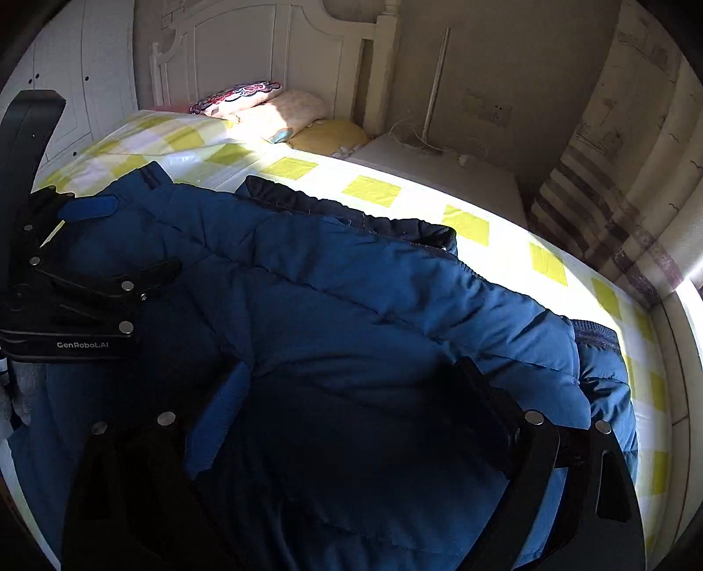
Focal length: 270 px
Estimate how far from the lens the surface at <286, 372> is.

0.109 m

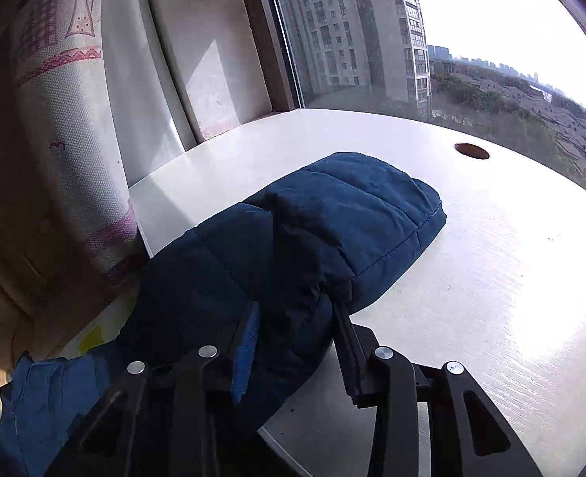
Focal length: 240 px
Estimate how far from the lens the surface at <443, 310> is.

0.109 m

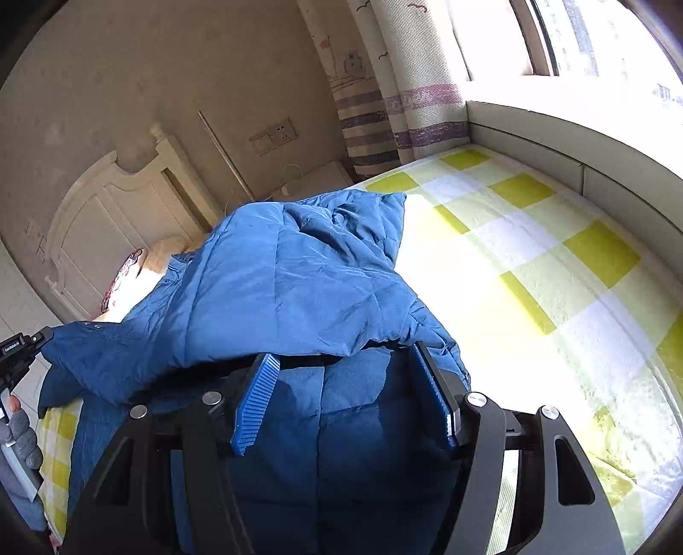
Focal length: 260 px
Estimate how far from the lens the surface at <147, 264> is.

0.873 m

